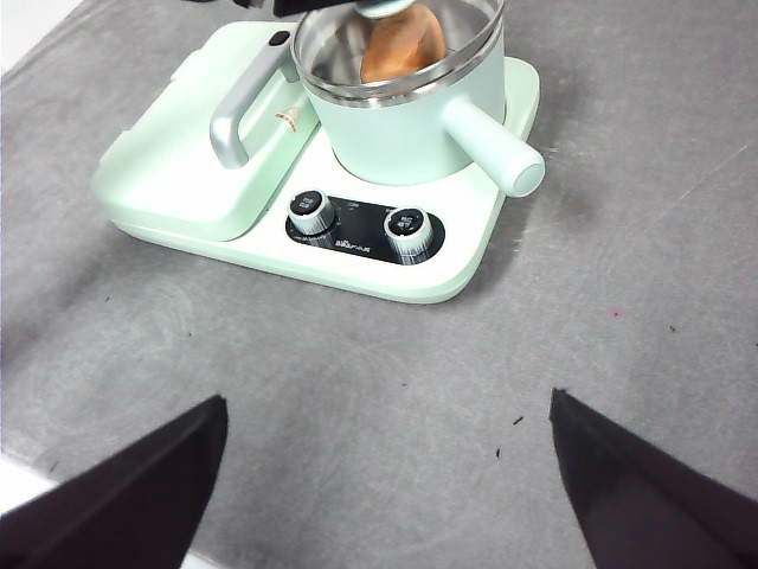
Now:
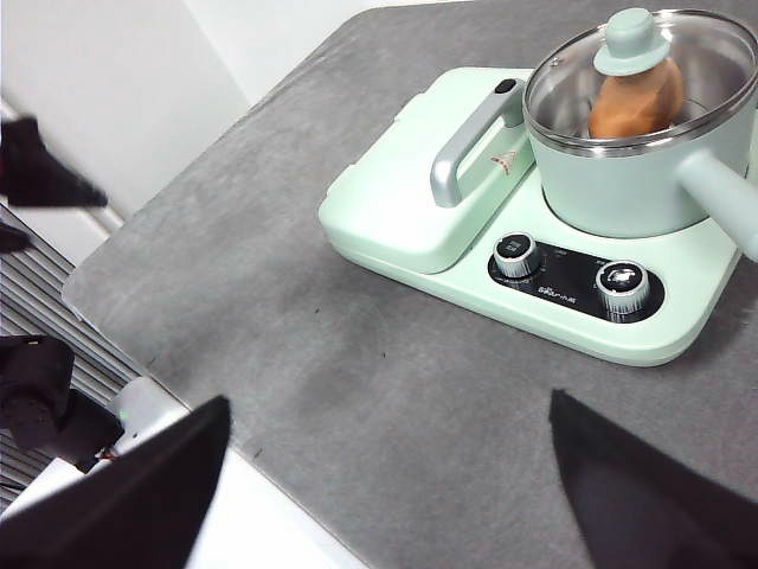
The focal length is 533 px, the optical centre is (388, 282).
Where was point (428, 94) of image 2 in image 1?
[203, 50]
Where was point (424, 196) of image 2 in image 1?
[209, 158]
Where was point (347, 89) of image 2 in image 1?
[119, 50]
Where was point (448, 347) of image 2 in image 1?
[257, 315]
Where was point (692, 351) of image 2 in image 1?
[475, 282]
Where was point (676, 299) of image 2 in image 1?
[455, 236]
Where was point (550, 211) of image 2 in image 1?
[339, 165]
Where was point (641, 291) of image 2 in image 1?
[424, 232]
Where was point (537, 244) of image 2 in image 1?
[329, 199]
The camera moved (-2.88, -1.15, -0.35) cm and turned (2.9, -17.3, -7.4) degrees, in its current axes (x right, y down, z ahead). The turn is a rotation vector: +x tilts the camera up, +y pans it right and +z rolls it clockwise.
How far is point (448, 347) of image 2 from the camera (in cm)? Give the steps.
Same point in image 1: (257, 315)
Lens distortion: small
With the camera's turn undone = (257, 315) rotated by (-2.9, 17.3, 7.4) degrees = (415, 335)
Disparity in x = 415 - 448 = -33 px
Pixels from centre = 415 - 388 = 27 px
Depth = (focal length · move right - pixels from centre · move ahead) / disparity = (533 · (-2.88) - 27 · (-0.35)) / (-33) = (-1535.04 - (-9.45)) / (-33) = -1525.59 / (-33) = 46.2 cm
